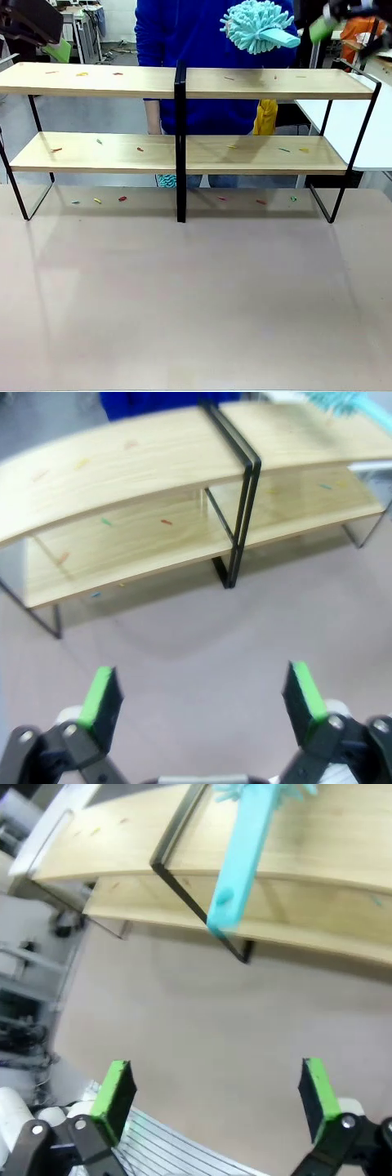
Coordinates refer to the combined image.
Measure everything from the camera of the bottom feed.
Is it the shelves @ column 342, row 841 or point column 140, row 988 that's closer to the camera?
the shelves @ column 342, row 841
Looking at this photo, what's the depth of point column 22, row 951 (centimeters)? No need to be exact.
208cm
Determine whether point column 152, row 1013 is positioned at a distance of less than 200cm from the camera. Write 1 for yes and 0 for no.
1
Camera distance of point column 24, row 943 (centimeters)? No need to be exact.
284cm
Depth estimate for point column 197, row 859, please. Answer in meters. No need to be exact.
0.36m
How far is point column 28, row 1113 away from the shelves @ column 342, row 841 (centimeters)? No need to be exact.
90cm
